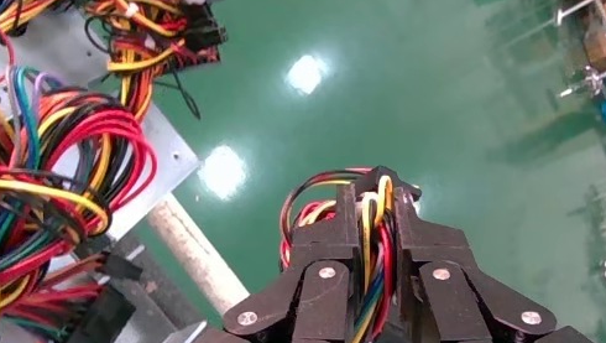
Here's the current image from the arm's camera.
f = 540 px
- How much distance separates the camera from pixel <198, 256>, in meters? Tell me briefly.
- 0.408 meters or so.
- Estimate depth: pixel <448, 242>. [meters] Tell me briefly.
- 0.124 meters from the camera.
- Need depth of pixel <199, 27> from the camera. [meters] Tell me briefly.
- Looks like 0.262 meters.
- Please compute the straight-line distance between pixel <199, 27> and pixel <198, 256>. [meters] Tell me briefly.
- About 0.199 meters, straight-line.
